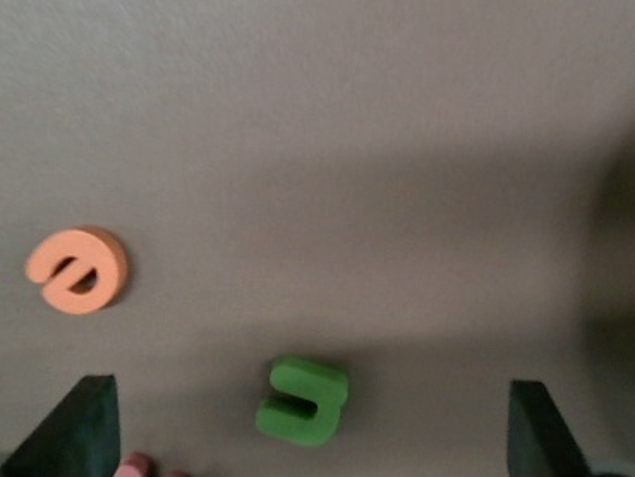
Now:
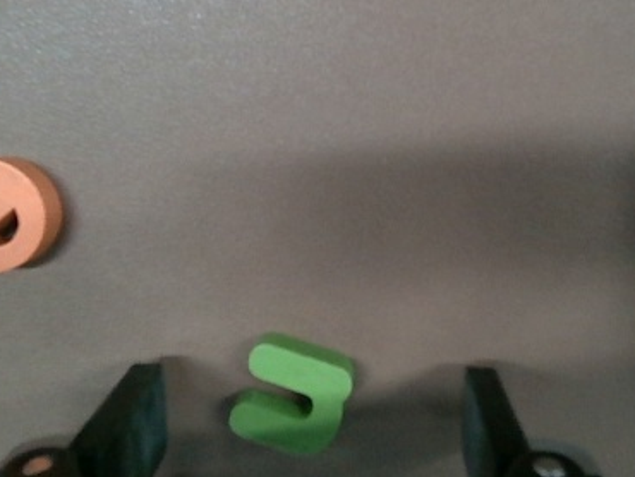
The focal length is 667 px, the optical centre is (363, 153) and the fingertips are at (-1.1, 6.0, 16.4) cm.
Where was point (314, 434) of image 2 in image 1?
[319, 430]
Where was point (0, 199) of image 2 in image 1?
[83, 260]
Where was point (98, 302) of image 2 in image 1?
[156, 331]
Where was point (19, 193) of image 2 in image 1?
[97, 254]
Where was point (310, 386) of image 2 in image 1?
[316, 396]
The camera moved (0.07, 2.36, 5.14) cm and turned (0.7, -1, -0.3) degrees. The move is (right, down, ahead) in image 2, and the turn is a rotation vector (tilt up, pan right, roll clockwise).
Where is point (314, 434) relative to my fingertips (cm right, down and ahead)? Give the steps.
Same point in image 1: (319, 430)
Lens distortion: small
Without the rotation = (319, 430) rotated by (-0.7, 1, 0.3) degrees = (329, 439)
Parallax in x = 329 − 314 = 15 px
Pixels from centre = 329 − 363 = -34 px
Depth = (focal length × move right − pixels from centre × move ahead) ÷ parallax = (667 × 0.07 − (-34) × 5.14) ÷ 15 = (46.69 − (-174.76)) ÷ 15 = 221.45 ÷ 15 = 14.8 cm
Right of the camera = (x − centre x) × depth ÷ focal length = (314 − 363) × 14.8 ÷ 667 = -1.1 cm
Down from the camera = (y − centre y) × depth ÷ focal length = (434 − 153) × 14.8 ÷ 667 = 6.2 cm
Offset = (right, down, depth) − fingertips = (-1.1, 6.2, 14.8) − (-1.1, 6.0, 16.4) = (0.0, 0.2, -1.6) cm
Between the fingers? yes
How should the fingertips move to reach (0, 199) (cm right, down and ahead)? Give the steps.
Same point in image 1: (83, 260)
Lens distortion: small
Without the rotation = (83, 260) rotated by (-0.7, 1, 0.3) degrees = (95, 266)
Parallax in x = 95 − 0 = 95 px
Pixels from centre = 95 − 363 = -268 px
Depth = (focal length × move right − pixels from centre × move ahead) ÷ parallax = (667 × 0.07 − (-268) × 5.14) ÷ 95 = (46.69 − (-1377.52)) ÷ 95 = 1424.21 ÷ 95 = 15.0 cm
Right of the camera = (x − centre x) × depth ÷ focal length = (0 − 363) × 15.0 ÷ 667 = -8.2 cm
Down from the camera = (y − centre y) × depth ÷ focal length = (199 − 153) × 15.0 ÷ 667 = 1.0 cm
Offset = (right, down, depth) − fingertips = (-8.2, 1.0, 15.0) − (-1.1, 6.0, 16.4) = (-7.1, -5.0, -1.4) cm
Between the fingers? no
